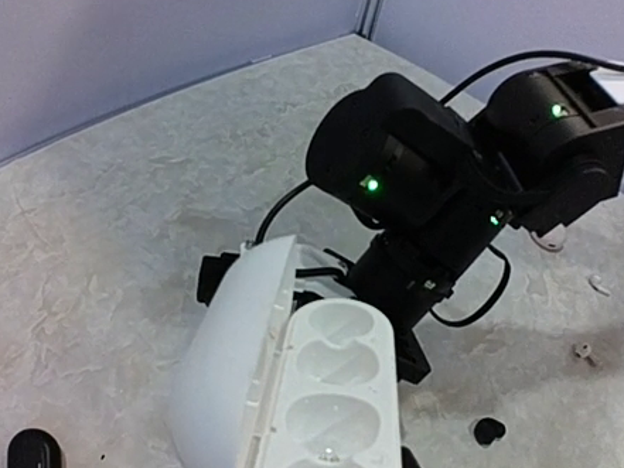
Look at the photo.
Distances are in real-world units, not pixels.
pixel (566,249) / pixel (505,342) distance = 194 millimetres
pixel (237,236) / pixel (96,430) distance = 225 millimetres
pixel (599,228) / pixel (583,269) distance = 107 millimetres
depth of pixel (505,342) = 429 millimetres
